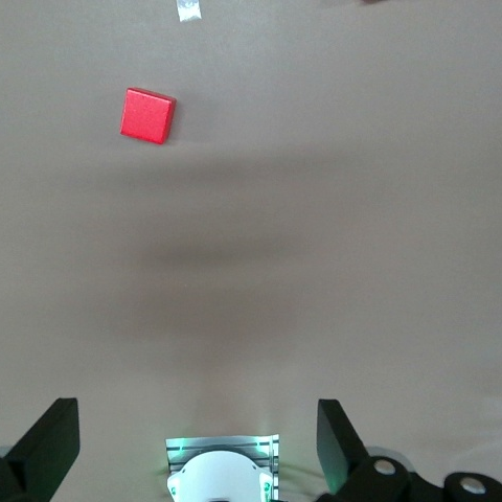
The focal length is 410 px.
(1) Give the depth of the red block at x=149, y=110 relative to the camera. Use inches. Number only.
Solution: 17.3
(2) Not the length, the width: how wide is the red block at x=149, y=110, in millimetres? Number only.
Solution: 52
